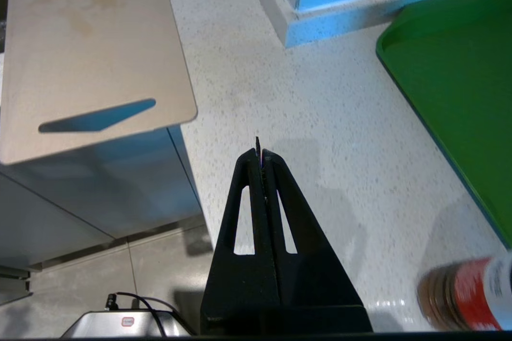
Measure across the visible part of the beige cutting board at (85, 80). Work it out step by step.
Physical size ≈ 26.6 cm
Opposite edges: (3, 80), (189, 80)
Size in pixels = 189 - 3 = 186 px
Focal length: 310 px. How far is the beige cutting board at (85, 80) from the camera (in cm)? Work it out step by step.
Distance = focal length · physical size / size in pixels = 310 · 26.6 / 186 = 44.3 cm
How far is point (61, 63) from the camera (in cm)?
43.9
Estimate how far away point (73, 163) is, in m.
0.589
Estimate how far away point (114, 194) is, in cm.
76.0
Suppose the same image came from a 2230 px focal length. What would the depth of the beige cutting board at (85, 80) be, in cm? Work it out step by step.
Distance = focal length · physical size / size in pixels = 2230 · 26.6 / 186 = 318.9 cm
